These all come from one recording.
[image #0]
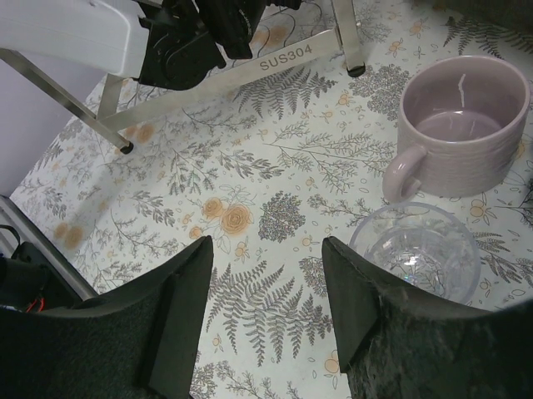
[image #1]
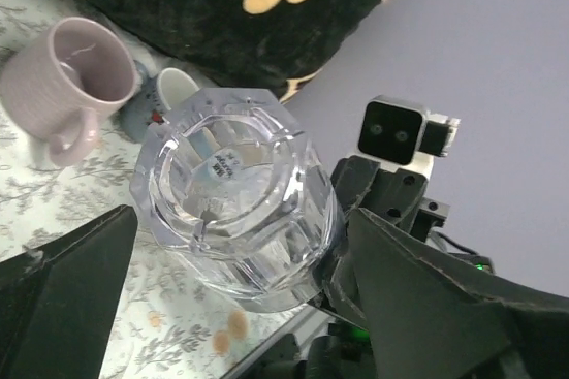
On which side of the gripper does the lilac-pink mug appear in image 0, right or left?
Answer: right
